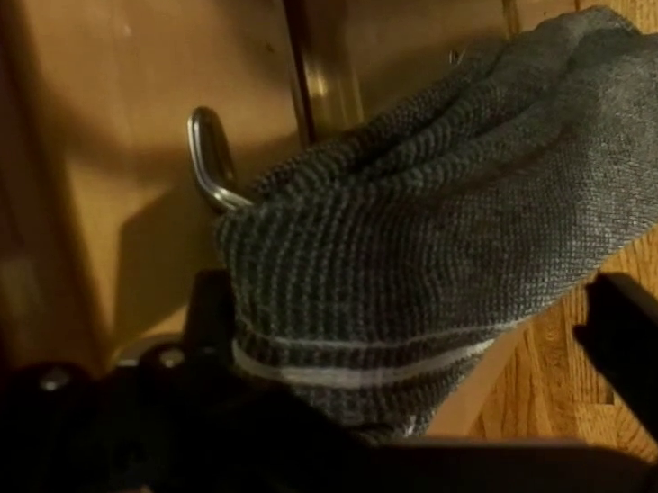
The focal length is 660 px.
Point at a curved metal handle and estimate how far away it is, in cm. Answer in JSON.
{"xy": [214, 174], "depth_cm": 19.9}
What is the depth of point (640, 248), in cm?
93.4
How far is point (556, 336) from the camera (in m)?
1.036
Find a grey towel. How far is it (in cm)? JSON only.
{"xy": [422, 230], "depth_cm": 20.7}
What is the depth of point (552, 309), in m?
1.023
